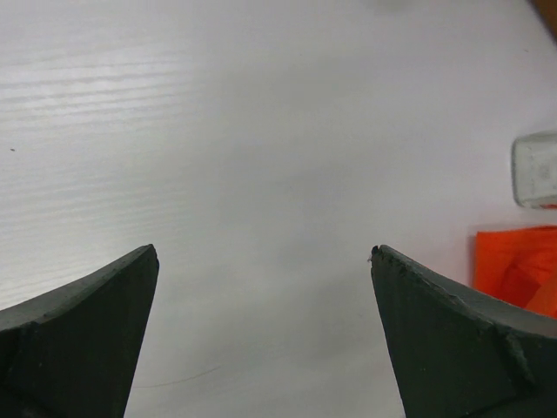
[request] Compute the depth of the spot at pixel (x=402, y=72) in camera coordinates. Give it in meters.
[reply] 0.253 metres.
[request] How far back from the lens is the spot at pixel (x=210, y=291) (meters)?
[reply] Looks like 0.224 metres.
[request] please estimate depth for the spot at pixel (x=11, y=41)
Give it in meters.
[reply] I'd say 0.195 metres.
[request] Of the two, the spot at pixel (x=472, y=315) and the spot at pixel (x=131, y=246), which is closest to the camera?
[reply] The closer one is the spot at pixel (x=472, y=315).
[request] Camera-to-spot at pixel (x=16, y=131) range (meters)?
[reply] Its depth is about 0.196 metres.
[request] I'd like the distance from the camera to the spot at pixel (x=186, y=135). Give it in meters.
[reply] The depth is 0.218 metres.
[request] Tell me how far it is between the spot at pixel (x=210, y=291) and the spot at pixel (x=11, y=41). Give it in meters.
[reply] Close to 0.174 metres.
